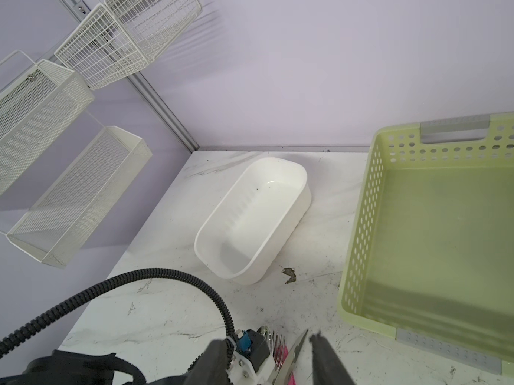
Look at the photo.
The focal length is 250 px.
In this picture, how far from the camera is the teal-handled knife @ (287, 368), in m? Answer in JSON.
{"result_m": 0.357}
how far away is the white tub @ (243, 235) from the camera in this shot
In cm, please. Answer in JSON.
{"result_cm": 53.5}
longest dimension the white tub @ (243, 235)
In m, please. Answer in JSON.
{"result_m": 0.260}
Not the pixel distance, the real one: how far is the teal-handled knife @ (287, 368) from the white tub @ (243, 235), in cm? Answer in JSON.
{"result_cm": 25.1}
